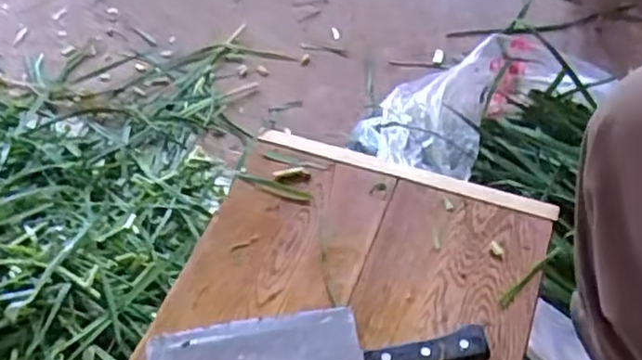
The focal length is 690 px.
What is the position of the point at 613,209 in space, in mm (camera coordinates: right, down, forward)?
(195, 20, 457)

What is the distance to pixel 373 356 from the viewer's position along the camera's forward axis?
1.773 ft

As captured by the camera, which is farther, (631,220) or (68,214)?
(68,214)

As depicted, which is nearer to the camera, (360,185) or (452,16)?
(360,185)

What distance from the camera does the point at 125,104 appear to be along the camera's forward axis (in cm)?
110.7

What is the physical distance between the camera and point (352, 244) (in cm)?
62.7

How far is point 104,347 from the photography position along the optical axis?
0.77 m

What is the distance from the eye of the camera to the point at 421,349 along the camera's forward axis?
1.794ft

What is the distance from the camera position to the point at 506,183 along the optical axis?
837mm

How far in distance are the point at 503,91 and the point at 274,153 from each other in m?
0.43

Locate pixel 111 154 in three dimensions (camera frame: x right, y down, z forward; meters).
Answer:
(-0.305, -0.037, 1.015)

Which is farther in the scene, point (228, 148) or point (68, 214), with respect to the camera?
point (228, 148)

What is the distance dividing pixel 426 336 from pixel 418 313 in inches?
0.88

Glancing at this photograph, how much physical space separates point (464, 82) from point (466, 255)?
0.37 meters

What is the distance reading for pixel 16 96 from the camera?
3.708 ft

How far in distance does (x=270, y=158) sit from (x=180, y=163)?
14.07 inches

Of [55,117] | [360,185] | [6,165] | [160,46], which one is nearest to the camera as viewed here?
[360,185]

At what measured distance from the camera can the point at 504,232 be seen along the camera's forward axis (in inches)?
24.88

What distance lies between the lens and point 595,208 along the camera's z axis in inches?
18.41

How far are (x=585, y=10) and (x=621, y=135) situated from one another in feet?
3.00

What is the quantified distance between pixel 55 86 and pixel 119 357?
0.55 meters

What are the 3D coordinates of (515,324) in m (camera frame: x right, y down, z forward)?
(0.162, 0.121, 0.573)

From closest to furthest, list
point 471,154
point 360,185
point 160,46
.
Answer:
point 360,185 < point 471,154 < point 160,46
